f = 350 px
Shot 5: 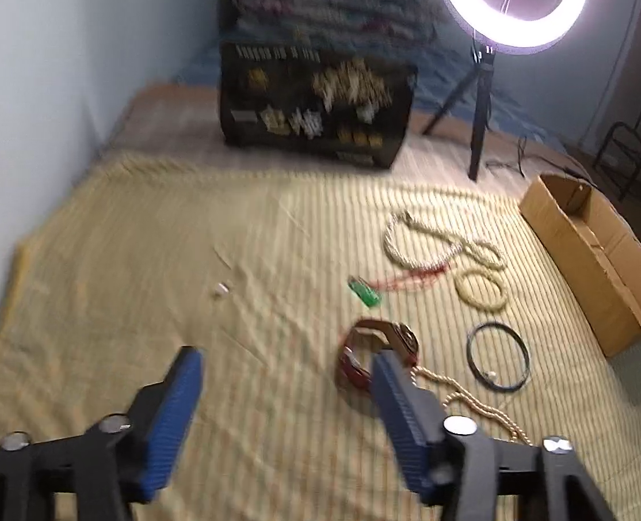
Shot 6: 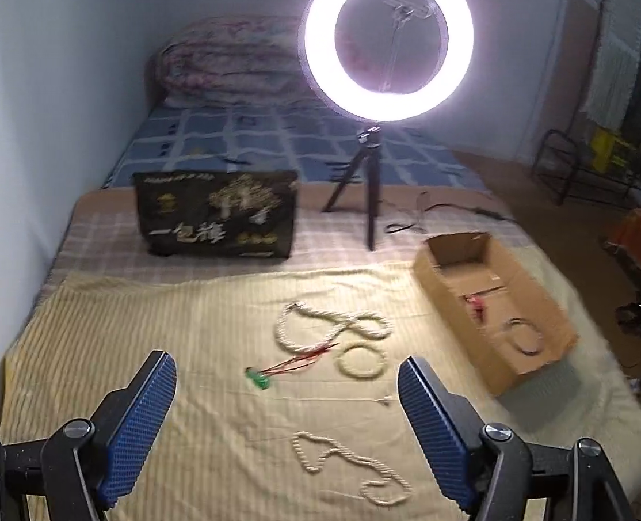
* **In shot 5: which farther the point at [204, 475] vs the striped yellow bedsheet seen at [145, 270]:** the striped yellow bedsheet seen at [145, 270]
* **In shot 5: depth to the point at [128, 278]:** 271 mm
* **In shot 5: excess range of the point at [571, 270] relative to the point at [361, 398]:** 113 mm
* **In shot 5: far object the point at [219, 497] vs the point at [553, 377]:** the point at [553, 377]
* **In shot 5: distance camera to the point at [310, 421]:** 227 mm
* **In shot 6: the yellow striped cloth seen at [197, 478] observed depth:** 288 mm
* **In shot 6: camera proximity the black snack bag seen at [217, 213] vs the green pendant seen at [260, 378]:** the green pendant
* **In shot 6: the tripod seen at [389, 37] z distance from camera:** 431 mm
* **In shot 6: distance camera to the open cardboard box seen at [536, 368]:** 371 mm
